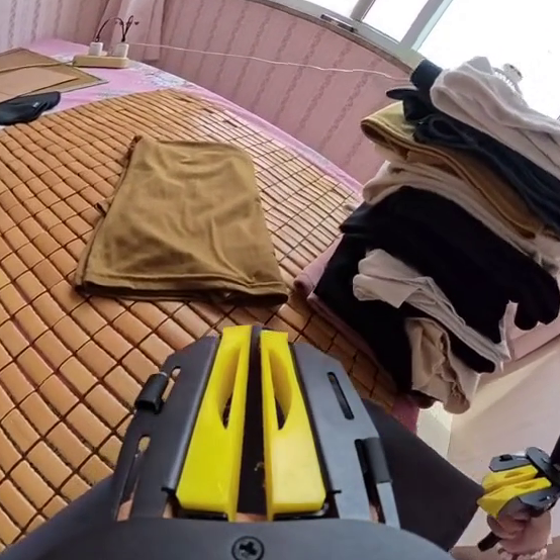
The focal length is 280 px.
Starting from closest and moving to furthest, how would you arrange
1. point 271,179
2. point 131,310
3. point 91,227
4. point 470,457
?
point 131,310
point 91,227
point 271,179
point 470,457

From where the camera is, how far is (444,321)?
290 mm

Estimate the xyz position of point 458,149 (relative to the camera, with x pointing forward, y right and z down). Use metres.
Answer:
(0.241, 0.177, -0.136)

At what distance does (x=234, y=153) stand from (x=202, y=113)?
286 mm

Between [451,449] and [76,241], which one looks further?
[451,449]

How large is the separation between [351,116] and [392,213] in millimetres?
1018

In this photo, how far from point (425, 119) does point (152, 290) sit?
33.4 centimetres

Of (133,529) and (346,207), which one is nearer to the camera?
(133,529)

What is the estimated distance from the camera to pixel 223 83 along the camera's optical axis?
4.036 feet

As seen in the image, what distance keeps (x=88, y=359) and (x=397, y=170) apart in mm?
379

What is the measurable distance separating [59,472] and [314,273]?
0.352 metres

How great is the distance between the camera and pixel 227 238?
0.355m

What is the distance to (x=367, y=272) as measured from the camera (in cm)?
30.4

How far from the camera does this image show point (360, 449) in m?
0.069

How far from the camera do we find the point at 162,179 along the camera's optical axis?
0.367 m

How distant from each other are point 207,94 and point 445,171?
0.742m

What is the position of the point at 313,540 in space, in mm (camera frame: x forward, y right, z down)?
(40, 8, 50)

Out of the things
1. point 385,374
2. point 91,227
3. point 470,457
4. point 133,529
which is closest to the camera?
point 133,529

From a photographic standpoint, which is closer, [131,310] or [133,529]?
[133,529]

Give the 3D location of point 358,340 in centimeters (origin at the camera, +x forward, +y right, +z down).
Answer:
(34.8, 10.0, 7.4)

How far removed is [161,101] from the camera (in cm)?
60.7

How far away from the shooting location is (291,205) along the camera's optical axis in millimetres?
514

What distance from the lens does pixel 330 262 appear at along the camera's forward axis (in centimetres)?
34.4
